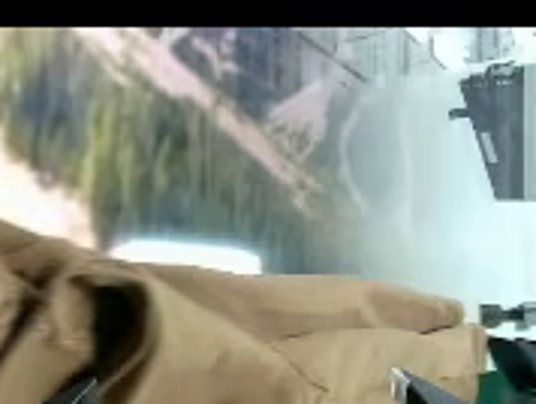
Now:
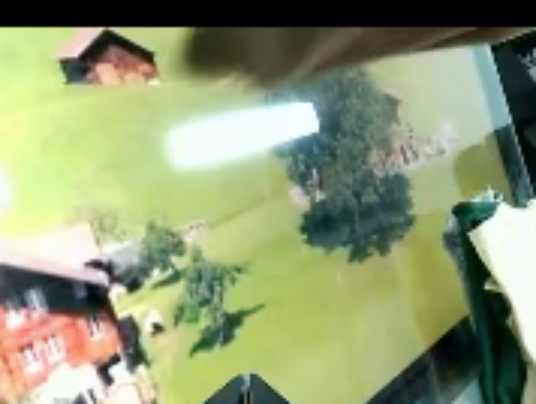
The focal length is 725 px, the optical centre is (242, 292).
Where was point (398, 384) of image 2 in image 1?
out of view
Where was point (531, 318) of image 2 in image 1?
out of view
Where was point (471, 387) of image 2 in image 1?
out of view
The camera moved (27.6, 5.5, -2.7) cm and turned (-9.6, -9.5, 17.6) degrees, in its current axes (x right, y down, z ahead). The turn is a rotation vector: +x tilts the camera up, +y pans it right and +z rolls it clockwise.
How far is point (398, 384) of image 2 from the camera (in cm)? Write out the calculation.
In image 1: out of view, so can't triangulate
Depth ≈ 80.8 cm
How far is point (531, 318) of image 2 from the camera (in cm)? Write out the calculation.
In image 1: out of view, so can't triangulate
Depth ≈ 91.8 cm
